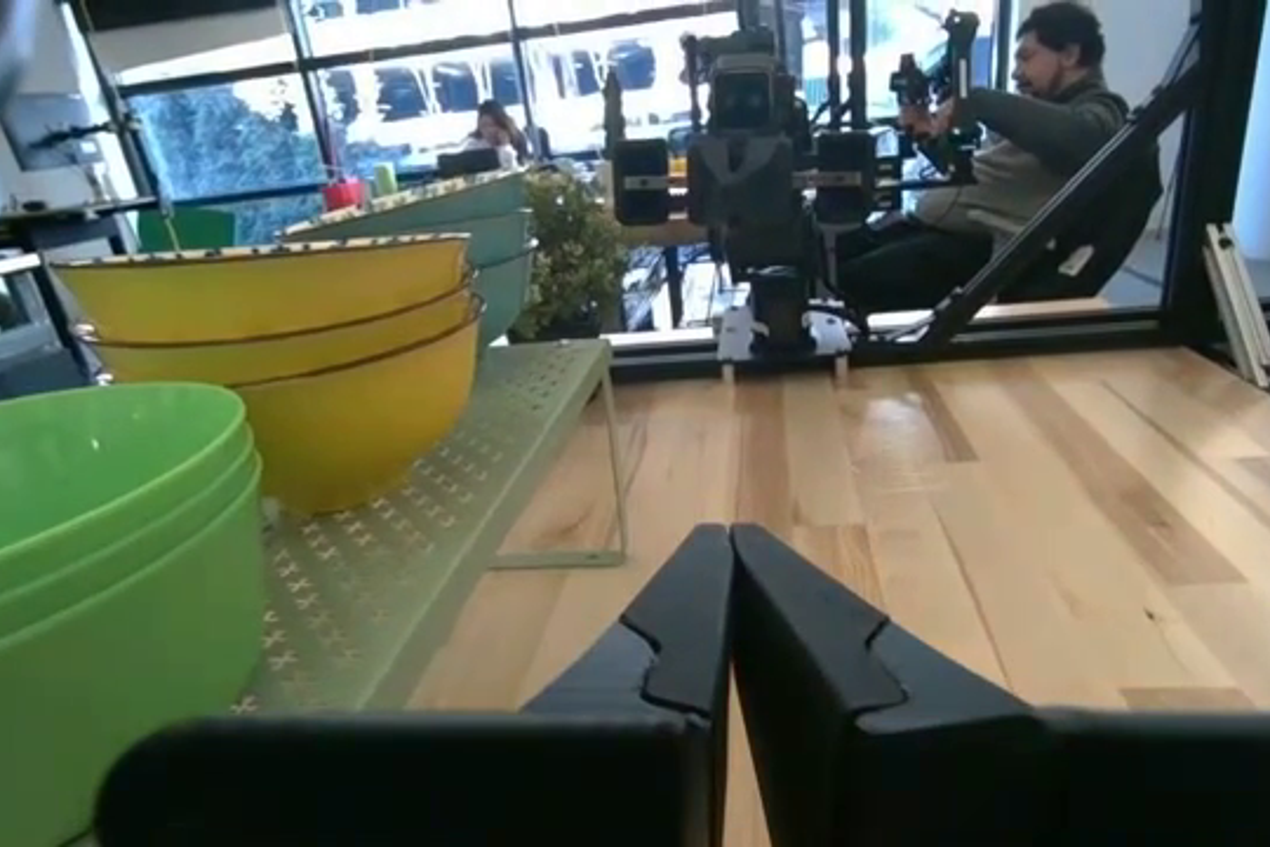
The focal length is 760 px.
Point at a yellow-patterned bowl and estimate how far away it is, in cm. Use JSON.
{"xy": [203, 295], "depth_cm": 18.9}
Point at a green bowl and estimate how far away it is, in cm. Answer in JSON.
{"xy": [27, 714], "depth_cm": 11.5}
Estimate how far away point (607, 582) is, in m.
0.439
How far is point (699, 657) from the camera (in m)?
0.067
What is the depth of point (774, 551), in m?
0.095
